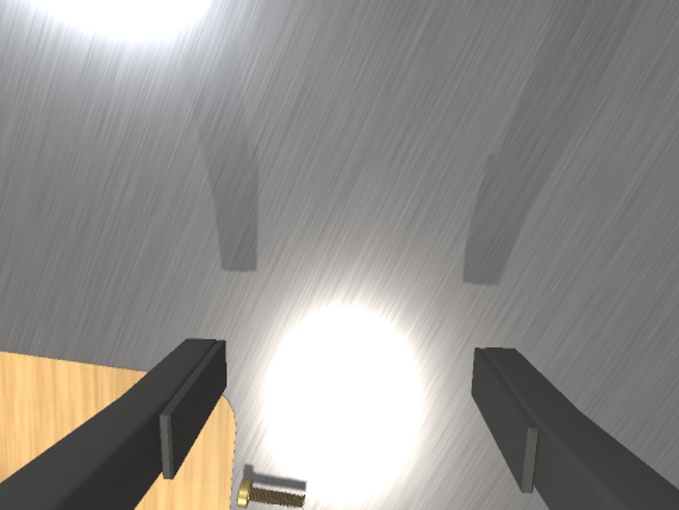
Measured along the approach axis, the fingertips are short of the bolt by 1.2 inches.
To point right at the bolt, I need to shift 1.2 inches to the left and 2.6 inches down.
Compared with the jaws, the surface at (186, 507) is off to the left.
